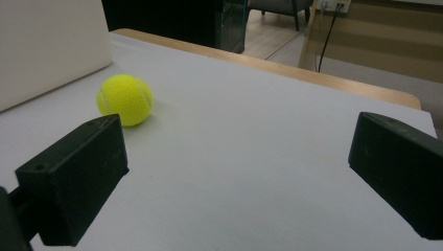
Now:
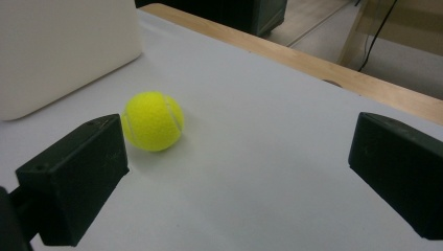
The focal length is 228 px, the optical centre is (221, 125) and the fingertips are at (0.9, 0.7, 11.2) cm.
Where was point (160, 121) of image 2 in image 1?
[131, 94]
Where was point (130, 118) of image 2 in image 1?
[105, 93]
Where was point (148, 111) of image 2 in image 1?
[121, 85]
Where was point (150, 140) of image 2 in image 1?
[124, 110]
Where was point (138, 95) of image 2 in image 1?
[112, 76]
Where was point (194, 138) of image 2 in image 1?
[164, 118]
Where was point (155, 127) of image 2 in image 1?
[127, 98]
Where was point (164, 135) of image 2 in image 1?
[136, 106]
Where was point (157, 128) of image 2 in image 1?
[129, 99]
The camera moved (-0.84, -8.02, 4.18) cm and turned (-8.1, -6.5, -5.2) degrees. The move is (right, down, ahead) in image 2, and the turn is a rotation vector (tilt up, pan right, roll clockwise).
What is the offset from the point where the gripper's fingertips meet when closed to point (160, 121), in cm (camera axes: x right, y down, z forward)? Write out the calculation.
In image 1: (131, 94)
Lens distortion: small
Without the rotation = (131, 94) rotated by (8.1, 6.5, 5.2) degrees = (162, 55)
Disparity in y = 55 − 121 = -66 px
Pixels from centre = 55 − 125 = -70 px
Depth = (focal length × move down − pixels from centre × move ahead) / disparity = (228 × (-8.02) − (-70) × 4.18) / (-66) = (-1828.56 − (-292.6)) / (-66) = -1535.96 / (-66) = 23.3 cm
Right of the camera = (x − centre x) × depth / focal length = (160 − 221) × 23.3 / 228 = -6.2 cm
Down from the camera = (y − centre y) × depth / focal length = (121 − 125) × 23.3 / 228 = -0.4 cm
Offset = (right, down, depth) − fingertips = (-6.2, -0.4, 23.3) − (0.9, 0.7, 11.2) = (-7.1, -1.1, 12.1) cm
Between the fingers? no
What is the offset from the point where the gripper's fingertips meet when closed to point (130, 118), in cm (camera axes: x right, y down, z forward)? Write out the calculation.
In image 1: (105, 93)
Lens distortion: small
Without the rotation = (105, 93) rotated by (8.1, 6.5, 5.2) degrees = (137, 52)
Disparity in y = 52 − 118 = -66 px
Pixels from centre = 52 − 125 = -73 px
Depth = (focal length × move down − pixels from centre × move ahead) / disparity = (228 × (-8.02) − (-73) × 4.18) / (-66) = (-1828.56 − (-305.14)) / (-66) = -1523.42 / (-66) = 23.1 cm
Right of the camera = (x − centre x) × depth / focal length = (130 − 221) × 23.1 / 228 = -9.2 cm
Down from the camera = (y − centre y) × depth / focal length = (118 − 125) × 23.1 / 228 = -0.7 cm
Offset = (right, down, depth) − fingertips = (-9.2, -0.7, 23.1) − (0.9, 0.7, 11.2) = (-10.1, -1.4, 11.9) cm
Between the fingers? no
